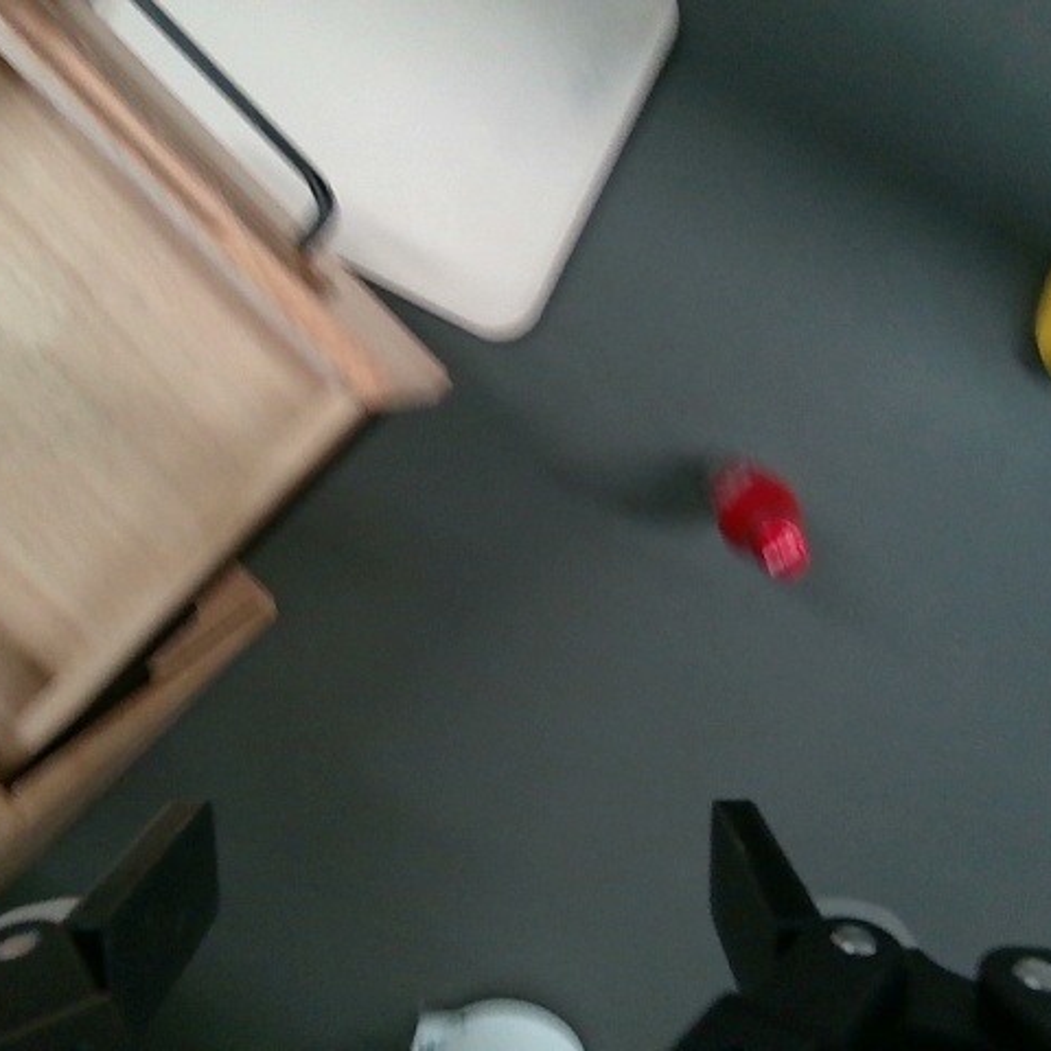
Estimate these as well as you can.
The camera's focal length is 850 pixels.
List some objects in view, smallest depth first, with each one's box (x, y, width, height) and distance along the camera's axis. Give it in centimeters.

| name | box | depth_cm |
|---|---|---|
| red bottle | [709, 460, 101, 120] | 50.2 |
| white tray | [96, 0, 581, 339] | 61.0 |

